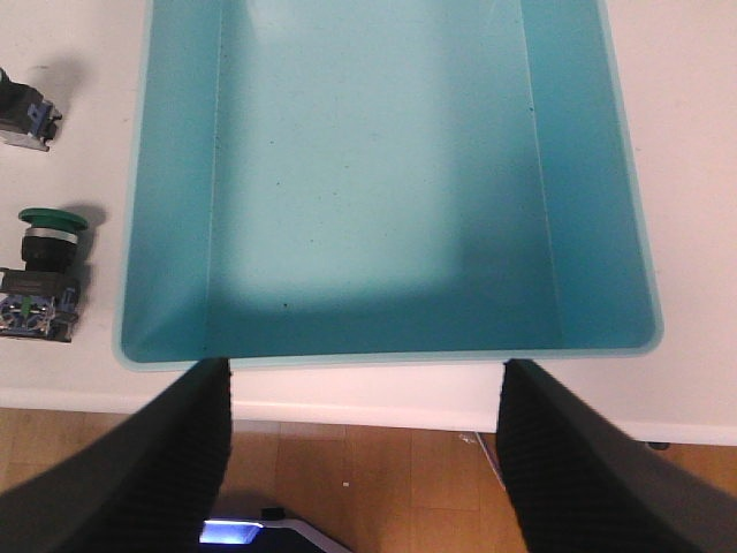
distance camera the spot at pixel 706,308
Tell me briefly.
The camera is separated from the spot at pixel 706,308 by 13.8 inches.
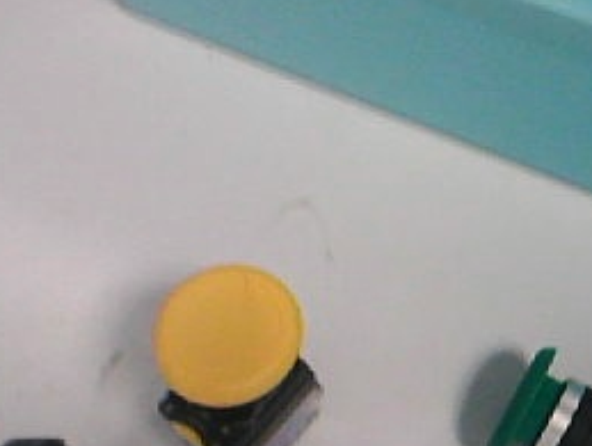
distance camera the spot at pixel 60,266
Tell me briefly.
The camera is separated from the spot at pixel 60,266 by 15.0 inches.
